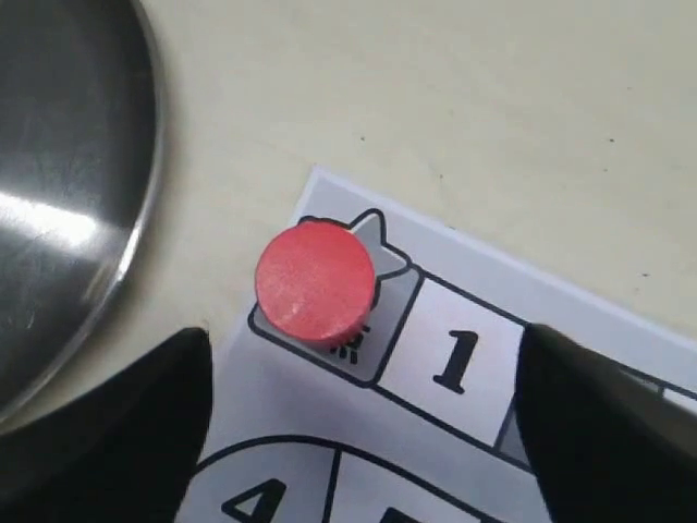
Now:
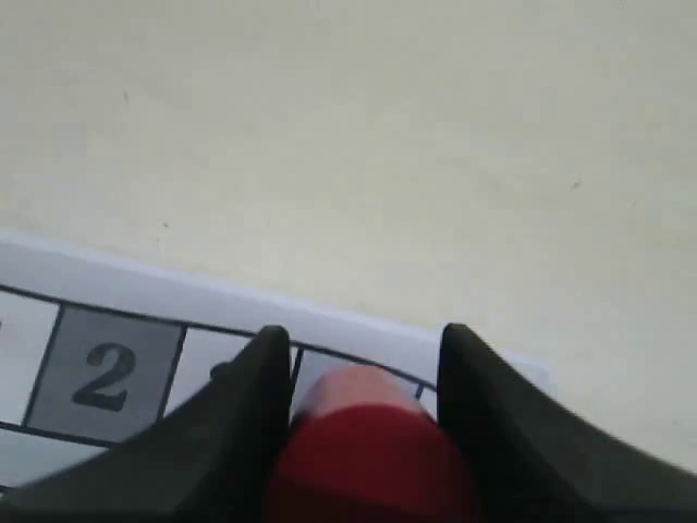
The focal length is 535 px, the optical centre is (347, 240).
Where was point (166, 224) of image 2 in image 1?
[645, 273]
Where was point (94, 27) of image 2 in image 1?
[592, 59]
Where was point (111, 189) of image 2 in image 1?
[594, 225]
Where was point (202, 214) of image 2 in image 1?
[684, 269]
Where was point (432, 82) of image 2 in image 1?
out of view
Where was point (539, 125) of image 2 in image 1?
out of view
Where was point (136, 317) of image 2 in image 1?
[609, 364]
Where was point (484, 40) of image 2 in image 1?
out of view
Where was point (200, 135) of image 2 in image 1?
[689, 186]
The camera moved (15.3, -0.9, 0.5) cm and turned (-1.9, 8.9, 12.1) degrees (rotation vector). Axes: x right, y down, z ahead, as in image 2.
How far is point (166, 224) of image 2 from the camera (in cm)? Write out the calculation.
Same point in image 1: (645, 273)
Lens distortion: small
Without the rotation = (645, 273) rotated by (1.9, -8.9, -12.1) degrees = (543, 203)
Parallax in x = 543 - 166 = 377 px
Pixels from centre = 543 - 347 = 196 px
Depth = (focal length * move right - pixels from centre * move ahead) / parallax = (535 * 15.3 - 196 * 0.5) / 377 = (8185.5 - 98) / 377 = 8087.5 / 377 = 21.5 cm
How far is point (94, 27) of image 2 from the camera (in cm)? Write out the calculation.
Same point in image 1: (592, 59)
Lens distortion: small
Without the rotation = (592, 59) rotated by (1.9, -8.9, -12.1) degrees = (458, 12)
Parallax in x = 458 - 94 = 364 px
Pixels from centre = 458 - 347 = 111 px
Depth = (focal length * move right - pixels from centre * move ahead) / parallax = (535 * 15.3 - 111 * 0.5) / 364 = (8185.5 - 55.5) / 364 = 8130 / 364 = 22.3 cm
